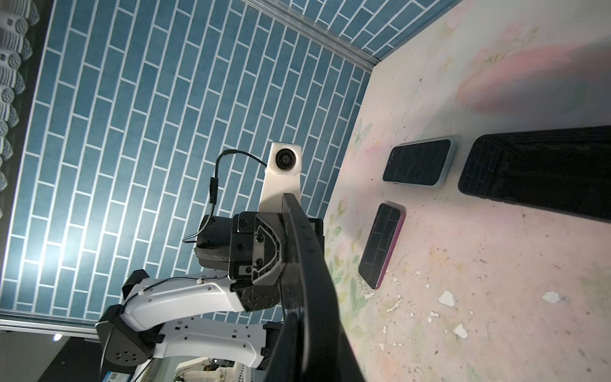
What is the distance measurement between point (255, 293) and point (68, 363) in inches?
33.60

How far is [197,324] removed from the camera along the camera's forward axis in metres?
0.399

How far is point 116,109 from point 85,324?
60.6 centimetres

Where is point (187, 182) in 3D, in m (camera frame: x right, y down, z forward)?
(-0.376, -0.050, 0.657)

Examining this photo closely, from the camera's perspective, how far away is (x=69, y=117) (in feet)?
1.832

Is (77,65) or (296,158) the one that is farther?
(77,65)

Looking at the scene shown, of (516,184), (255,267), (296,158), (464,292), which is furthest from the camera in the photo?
(464,292)

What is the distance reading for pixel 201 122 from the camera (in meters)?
0.638

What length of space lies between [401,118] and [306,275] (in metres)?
0.480

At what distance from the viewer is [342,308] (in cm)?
48.6

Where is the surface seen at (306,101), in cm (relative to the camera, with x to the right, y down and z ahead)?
(-1.2, -30.4, 70.7)

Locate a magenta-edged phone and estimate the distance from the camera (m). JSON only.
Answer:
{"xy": [380, 244], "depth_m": 0.408}

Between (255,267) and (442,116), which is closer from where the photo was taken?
(255,267)

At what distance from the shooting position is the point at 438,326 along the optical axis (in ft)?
0.899

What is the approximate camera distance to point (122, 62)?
1.860ft

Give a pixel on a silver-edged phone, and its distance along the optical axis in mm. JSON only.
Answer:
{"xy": [420, 161], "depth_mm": 368}

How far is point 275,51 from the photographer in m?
0.657

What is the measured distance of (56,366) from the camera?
2.147 feet

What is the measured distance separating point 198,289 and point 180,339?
0.456ft
